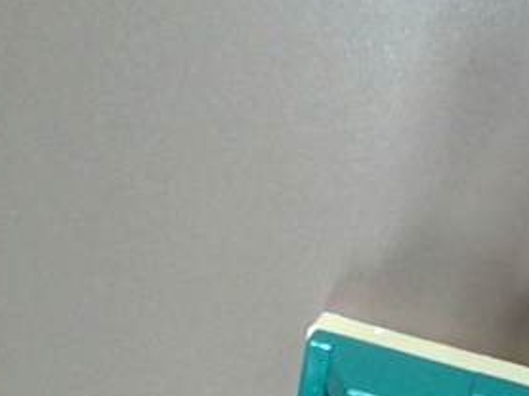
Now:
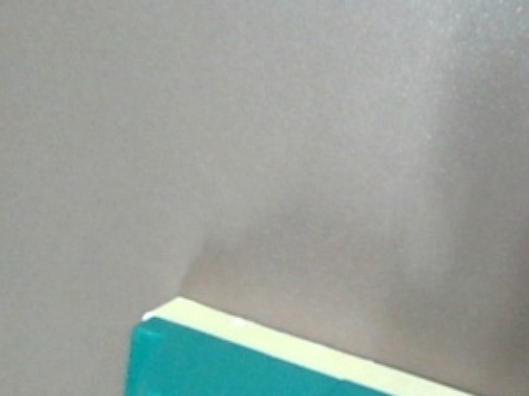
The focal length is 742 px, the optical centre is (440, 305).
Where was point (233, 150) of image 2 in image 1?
[375, 194]
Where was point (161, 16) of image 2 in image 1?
[317, 90]
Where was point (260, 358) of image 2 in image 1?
[411, 359]
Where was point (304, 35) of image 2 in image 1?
[436, 105]
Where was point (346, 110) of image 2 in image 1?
[470, 161]
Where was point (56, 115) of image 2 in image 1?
[222, 170]
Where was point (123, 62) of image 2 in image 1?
[282, 127]
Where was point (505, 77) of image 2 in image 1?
out of view
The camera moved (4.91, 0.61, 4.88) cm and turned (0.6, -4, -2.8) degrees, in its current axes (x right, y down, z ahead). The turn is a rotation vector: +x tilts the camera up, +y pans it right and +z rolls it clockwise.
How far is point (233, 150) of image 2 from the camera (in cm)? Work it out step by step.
Match in image 1: (375, 194)
Lens distortion: small
Without the rotation = (375, 194) rotated by (-0.6, 4, 2.8) degrees = (432, 201)
Parallax in x = 432 - 233 = 199 px
Pixels from centre = 432 - 440 = -8 px
Depth = (focal length · move right - pixels from centre · move ahead) / parallax = (742 · 4.91 - (-8) · 4.88) / 199 = (3643.22 - (-39.04)) / 199 = 3682.26 / 199 = 18.5 cm
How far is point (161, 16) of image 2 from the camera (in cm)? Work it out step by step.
Match in image 1: (317, 90)
Lens distortion: small
Without the rotation = (317, 90) rotated by (-0.6, 4, 2.8) degrees = (380, 96)
Parallax in x = 380 - 161 = 219 px
Pixels from centre = 380 - 440 = -60 px
Depth = (focal length · move right - pixels from centre · move ahead) / parallax = (742 · 4.91 - (-60) · 4.88) / 219 = (3643.22 - (-292.8)) / 219 = 3936.02 / 219 = 18.0 cm
